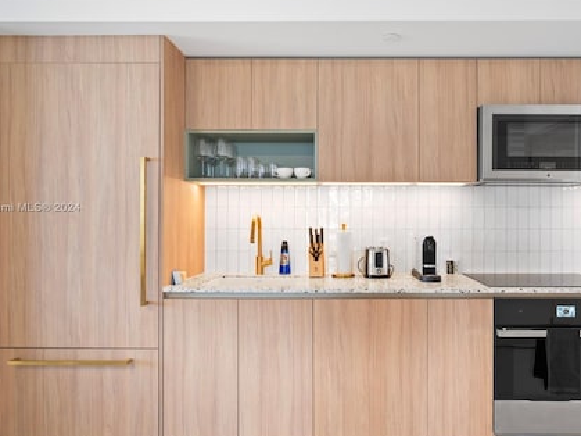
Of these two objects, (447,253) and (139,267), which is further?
(447,253)

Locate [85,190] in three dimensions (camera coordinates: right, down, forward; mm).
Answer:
(-1009, -136, 2862)

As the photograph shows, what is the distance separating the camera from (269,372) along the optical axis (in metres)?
2.81

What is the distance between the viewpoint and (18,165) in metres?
2.89

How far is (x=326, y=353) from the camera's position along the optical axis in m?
2.78

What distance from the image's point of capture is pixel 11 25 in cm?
274

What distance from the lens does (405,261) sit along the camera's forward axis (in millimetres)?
3441

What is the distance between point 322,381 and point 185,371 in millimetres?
688

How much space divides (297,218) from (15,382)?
1.71 m

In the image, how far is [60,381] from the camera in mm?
2877

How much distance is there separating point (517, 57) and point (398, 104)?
73 cm

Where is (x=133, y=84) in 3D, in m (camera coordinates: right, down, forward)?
(-0.77, -0.67, 2.84)

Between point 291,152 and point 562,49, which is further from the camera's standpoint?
point 291,152

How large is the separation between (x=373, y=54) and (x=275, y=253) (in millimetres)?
1342

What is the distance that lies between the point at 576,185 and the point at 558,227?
0.29 metres

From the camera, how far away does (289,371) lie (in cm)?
280

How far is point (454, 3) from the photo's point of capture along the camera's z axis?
8.05 feet

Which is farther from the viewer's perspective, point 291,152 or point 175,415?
point 291,152

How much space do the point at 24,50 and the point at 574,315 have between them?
305 cm

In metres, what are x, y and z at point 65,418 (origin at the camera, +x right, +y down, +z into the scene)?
(-1.10, 0.99, 2.88)

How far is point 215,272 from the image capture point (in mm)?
3507
